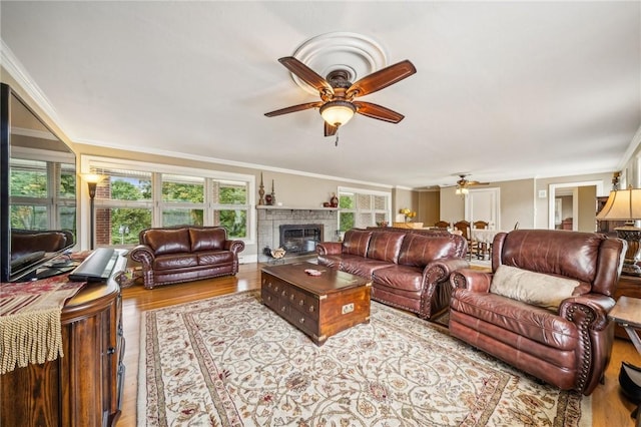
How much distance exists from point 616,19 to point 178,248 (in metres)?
5.42

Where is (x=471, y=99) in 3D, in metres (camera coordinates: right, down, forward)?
(1.56, -1.18, 2.54)

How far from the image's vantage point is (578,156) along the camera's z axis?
4840 millimetres

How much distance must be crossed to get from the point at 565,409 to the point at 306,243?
5.66m

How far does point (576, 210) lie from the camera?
8.11m

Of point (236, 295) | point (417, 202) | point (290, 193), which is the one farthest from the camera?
point (417, 202)

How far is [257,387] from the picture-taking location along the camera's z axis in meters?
1.61

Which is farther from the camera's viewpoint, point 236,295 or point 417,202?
point 417,202

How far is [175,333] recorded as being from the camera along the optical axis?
229 cm

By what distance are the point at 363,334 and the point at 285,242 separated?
4287 mm

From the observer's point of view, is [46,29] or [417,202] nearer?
[46,29]

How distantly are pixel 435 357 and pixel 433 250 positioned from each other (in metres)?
1.43

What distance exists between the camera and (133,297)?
3.26 metres

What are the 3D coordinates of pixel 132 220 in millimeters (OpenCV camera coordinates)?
(-3515, 122, 4590)

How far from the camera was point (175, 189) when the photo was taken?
196 inches

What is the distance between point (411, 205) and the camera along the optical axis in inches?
399

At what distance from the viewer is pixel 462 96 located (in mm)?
2480

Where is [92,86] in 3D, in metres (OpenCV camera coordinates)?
(-2.19, -1.22, 2.36)

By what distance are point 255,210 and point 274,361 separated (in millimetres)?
4372

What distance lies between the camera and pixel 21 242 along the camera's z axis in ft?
4.22

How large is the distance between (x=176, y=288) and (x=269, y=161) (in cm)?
312

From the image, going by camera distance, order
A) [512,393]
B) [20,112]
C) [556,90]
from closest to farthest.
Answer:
1. [20,112]
2. [512,393]
3. [556,90]

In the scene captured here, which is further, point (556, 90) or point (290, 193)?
point (290, 193)
